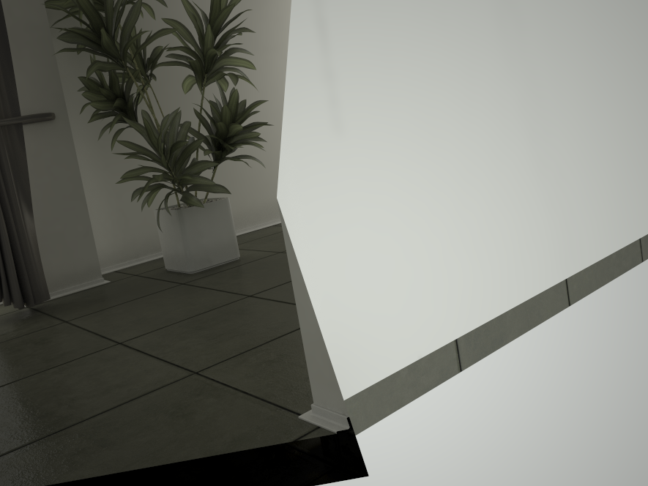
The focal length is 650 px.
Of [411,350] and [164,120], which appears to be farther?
[164,120]

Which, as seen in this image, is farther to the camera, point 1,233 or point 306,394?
point 1,233

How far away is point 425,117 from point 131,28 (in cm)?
211

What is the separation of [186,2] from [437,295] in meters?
2.52

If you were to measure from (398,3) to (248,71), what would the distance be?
3.01 metres

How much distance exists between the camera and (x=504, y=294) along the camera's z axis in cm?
205

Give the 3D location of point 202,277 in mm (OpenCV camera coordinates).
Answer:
(-628, 174, 3376)

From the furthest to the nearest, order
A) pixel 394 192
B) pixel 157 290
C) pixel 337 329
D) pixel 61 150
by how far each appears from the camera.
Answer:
pixel 61 150 → pixel 157 290 → pixel 394 192 → pixel 337 329

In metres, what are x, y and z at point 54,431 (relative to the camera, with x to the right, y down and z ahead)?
(-0.71, 0.50, 1.76)

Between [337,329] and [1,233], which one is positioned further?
[1,233]

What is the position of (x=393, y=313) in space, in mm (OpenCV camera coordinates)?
(185, 186, 1736)

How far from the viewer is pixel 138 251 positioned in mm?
4114

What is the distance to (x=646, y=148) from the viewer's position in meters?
2.67

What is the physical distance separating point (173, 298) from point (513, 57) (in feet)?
6.04

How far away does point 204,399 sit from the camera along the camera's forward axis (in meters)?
1.80

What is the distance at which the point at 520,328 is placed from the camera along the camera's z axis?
211 centimetres

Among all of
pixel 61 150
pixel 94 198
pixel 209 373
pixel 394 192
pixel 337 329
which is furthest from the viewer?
pixel 94 198

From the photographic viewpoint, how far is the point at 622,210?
8.31 feet

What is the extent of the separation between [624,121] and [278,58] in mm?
2819

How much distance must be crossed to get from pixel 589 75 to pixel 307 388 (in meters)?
1.57

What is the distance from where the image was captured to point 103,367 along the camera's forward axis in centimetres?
221

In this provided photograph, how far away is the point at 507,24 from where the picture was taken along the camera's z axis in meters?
2.03

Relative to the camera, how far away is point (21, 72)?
3.34 meters
